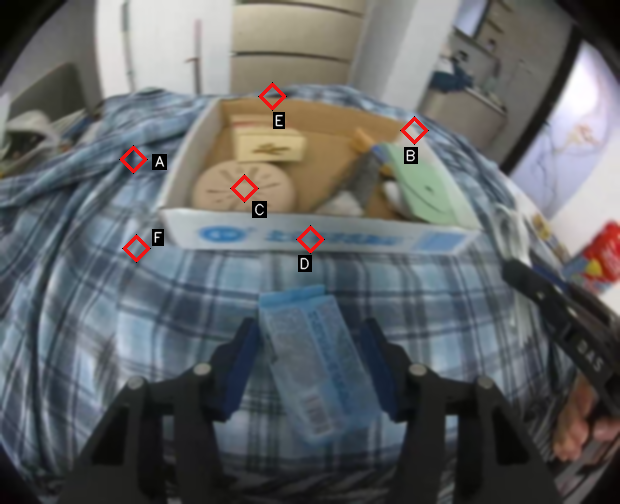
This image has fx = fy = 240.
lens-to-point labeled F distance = 0.130 m.
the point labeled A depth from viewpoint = 0.180 m.
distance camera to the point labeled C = 0.167 m.
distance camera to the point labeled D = 0.150 m.
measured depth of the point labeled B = 0.247 m.
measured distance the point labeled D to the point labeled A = 0.209 m.
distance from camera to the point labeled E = 0.271 m.
